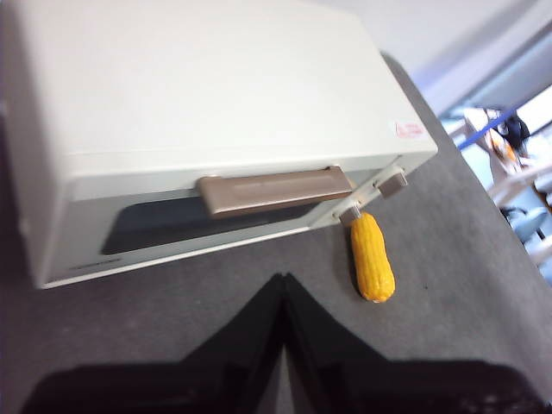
the oven seen at [216, 103] range from camera ... 28 centimetres
which farther the spot at [393, 253] or the spot at [365, 320] ... the spot at [393, 253]
which farther the spot at [128, 392] or the spot at [228, 151] ... the spot at [228, 151]
the spot at [191, 37] depth ... 31 centimetres
viewer distance to the spot at [99, 123] ... 22 centimetres
straight-line distance the spot at [58, 323] to the oven seen at [216, 103] ... 24 centimetres
